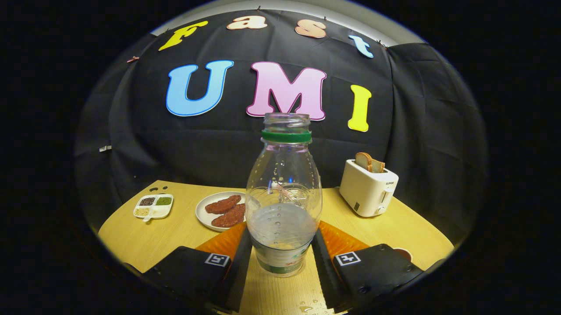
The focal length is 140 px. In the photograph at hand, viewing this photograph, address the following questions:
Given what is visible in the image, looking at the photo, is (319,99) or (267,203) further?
(319,99)

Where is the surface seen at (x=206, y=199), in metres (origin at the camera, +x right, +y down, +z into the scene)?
(-0.254, 0.135, 0.409)

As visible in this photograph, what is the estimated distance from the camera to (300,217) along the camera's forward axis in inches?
3.62

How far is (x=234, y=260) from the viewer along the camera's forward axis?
7.0 cm

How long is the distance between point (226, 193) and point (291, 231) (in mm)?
431

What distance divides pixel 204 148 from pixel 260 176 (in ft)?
1.81

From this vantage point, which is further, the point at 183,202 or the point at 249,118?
the point at 249,118

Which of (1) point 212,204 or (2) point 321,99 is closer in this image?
(1) point 212,204

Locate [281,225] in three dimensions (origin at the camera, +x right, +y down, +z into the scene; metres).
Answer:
(-0.002, 0.050, 0.091)

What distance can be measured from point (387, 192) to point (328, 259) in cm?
40.0

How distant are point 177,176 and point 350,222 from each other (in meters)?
0.75

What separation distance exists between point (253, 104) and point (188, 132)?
308 mm

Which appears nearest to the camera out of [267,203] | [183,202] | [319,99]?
[267,203]

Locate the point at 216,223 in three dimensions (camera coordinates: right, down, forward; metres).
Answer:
(-0.178, 0.184, 0.319)

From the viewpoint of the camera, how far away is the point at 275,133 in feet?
0.28

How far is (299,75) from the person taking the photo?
54.0 centimetres

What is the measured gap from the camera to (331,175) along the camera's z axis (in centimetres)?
72.7

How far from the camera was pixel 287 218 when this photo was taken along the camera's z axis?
90 millimetres

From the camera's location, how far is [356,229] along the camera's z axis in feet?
1.11

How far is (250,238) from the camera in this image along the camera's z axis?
0.11 meters

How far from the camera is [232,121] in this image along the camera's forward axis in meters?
0.53

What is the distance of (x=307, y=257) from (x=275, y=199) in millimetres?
269

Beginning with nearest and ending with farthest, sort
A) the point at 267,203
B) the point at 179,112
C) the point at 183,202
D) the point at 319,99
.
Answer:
the point at 267,203, the point at 183,202, the point at 179,112, the point at 319,99
